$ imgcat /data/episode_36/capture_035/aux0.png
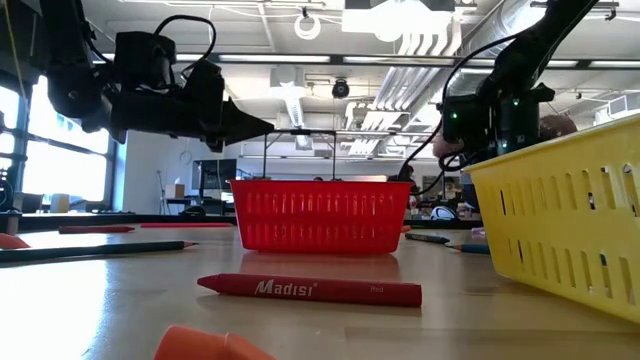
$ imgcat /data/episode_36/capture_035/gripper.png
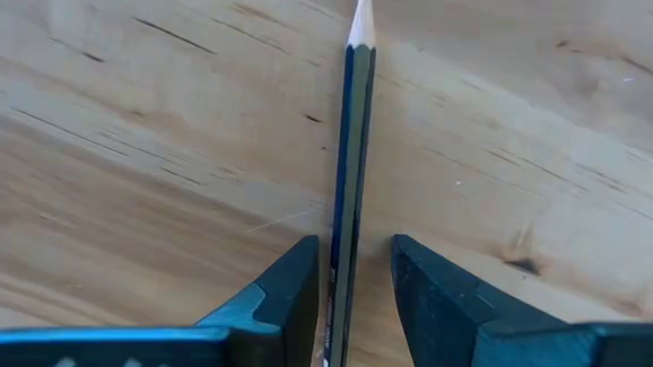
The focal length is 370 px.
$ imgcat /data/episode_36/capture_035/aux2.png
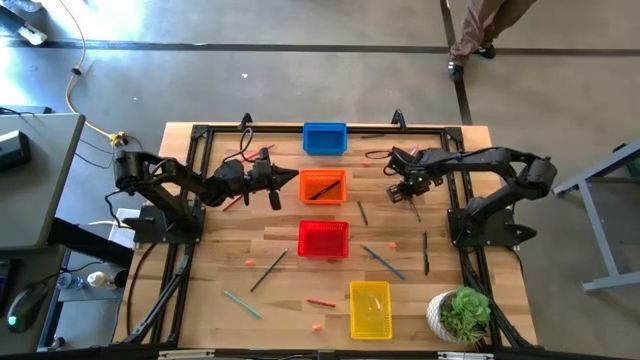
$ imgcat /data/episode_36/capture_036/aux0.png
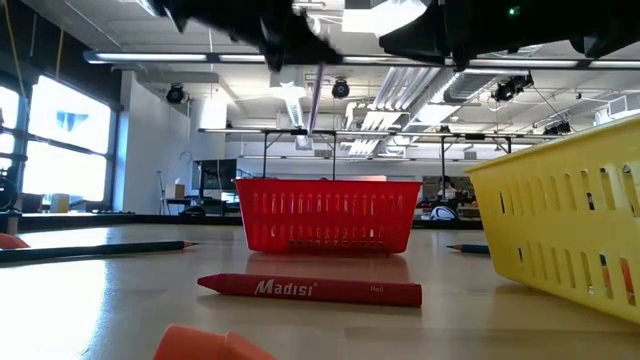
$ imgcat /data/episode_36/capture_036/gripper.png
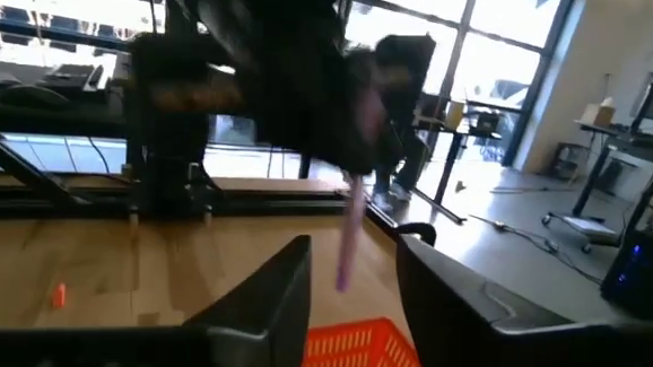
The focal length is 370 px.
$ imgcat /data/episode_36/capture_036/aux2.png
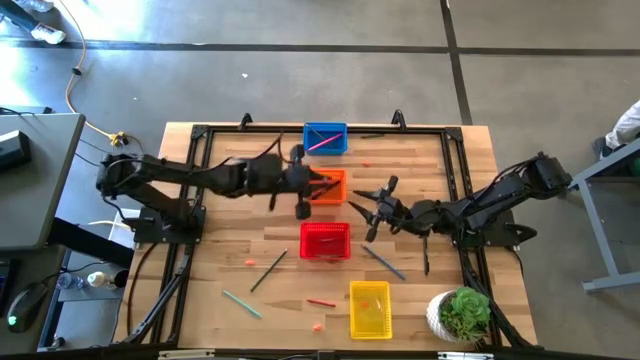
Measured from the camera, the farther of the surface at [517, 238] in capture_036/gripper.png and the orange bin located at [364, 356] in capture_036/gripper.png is the surface at [517, 238] in capture_036/gripper.png.
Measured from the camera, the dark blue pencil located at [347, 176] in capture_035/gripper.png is 4 in away.
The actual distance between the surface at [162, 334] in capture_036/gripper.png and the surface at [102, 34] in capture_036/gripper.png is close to 134 in.
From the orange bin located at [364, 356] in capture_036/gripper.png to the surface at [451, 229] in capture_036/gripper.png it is 109 in.
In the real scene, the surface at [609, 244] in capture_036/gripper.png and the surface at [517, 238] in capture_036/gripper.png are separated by 33 in, point to point.
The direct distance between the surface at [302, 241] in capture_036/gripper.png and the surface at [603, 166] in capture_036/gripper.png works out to 161 in.
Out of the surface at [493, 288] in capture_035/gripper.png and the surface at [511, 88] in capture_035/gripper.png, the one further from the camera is the surface at [511, 88] in capture_035/gripper.png.
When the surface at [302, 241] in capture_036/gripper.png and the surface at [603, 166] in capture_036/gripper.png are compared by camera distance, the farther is the surface at [603, 166] in capture_036/gripper.png.
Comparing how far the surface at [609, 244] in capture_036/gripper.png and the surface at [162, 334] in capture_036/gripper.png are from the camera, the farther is the surface at [609, 244] in capture_036/gripper.png.
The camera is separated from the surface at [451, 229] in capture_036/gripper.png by 116 in.
